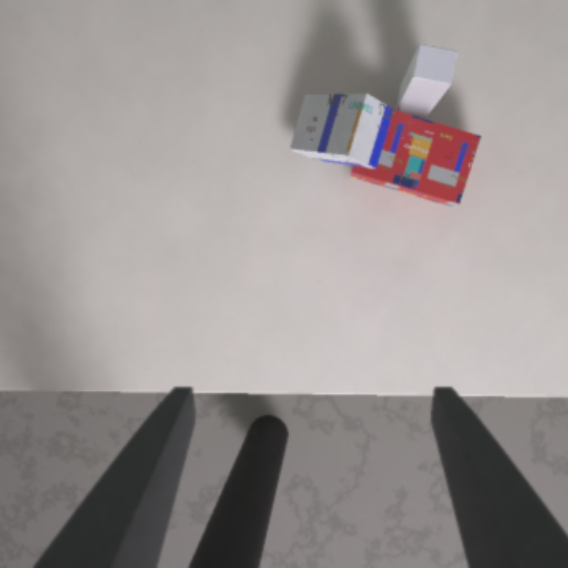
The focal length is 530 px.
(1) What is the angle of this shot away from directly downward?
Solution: 7 deg
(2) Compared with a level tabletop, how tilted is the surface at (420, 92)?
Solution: 90 deg
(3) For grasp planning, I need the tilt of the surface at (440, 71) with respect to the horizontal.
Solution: 0 deg
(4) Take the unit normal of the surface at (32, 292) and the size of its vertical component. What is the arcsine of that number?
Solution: 90 deg
